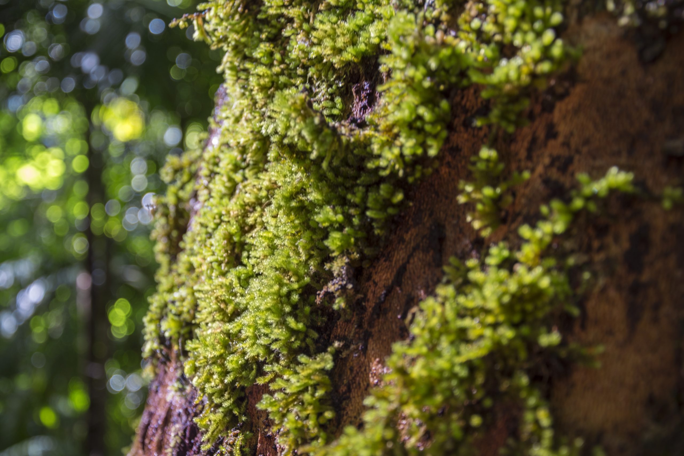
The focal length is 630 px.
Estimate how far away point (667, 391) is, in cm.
18.3
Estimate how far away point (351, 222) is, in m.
0.256
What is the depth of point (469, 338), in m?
0.203
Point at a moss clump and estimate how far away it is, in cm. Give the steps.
Pixel: (488, 191)
Opposite edges: (483, 236), (493, 149)
Span in pixels = √((493 − 483)² + (236 − 149)²) = 88 px
Actual span ≈ 3.0 cm
Distance from the camera = focal length × actual span / span in pixels = 630 × 3.0 / 88 = 21.5 cm
